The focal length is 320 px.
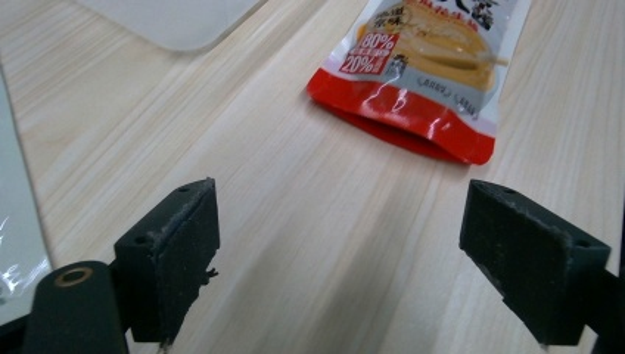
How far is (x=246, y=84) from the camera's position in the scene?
169 mm

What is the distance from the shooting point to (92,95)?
6.27 inches

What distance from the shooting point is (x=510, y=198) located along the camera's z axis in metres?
0.08

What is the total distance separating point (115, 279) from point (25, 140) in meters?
0.13

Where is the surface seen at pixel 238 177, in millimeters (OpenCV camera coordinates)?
(-34, 0, 144)

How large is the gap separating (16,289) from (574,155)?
9.81 inches

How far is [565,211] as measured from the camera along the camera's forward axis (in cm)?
14.6

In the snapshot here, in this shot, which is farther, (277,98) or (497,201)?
(277,98)

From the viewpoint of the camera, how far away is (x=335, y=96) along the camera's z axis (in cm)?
15.8

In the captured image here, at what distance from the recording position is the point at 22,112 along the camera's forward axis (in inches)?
5.98

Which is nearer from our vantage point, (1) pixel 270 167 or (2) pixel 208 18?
(1) pixel 270 167

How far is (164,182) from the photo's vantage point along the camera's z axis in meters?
0.14

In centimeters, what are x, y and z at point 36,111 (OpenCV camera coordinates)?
(-13.3, -3.2, 15.3)

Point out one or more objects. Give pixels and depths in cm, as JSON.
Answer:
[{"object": "orange packet", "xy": [431, 67], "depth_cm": 15.8}]

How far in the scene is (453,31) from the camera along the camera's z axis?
0.561 ft

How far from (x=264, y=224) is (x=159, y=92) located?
0.09 meters

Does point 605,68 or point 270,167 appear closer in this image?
point 270,167

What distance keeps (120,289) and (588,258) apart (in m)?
0.09
